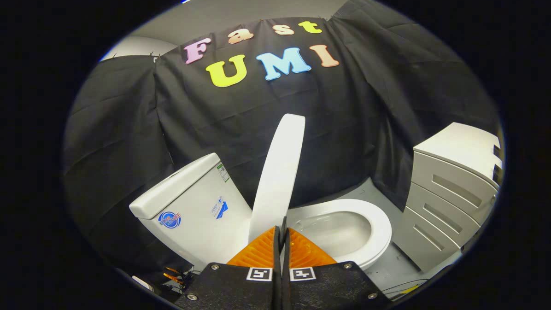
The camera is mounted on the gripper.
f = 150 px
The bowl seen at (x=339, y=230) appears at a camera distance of 0.447 m.
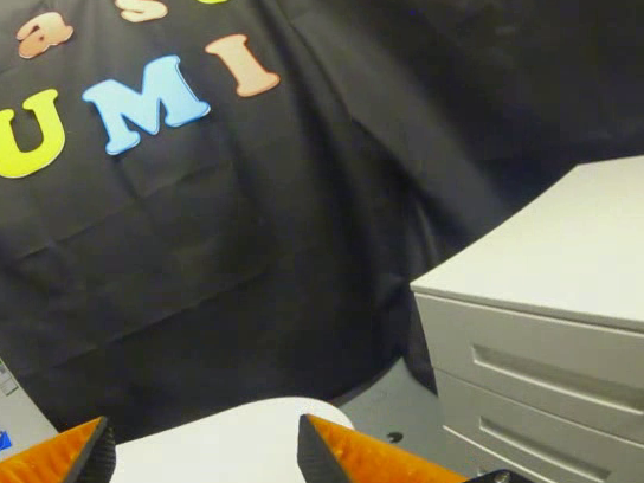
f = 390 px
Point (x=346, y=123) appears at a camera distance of 1.299 m.
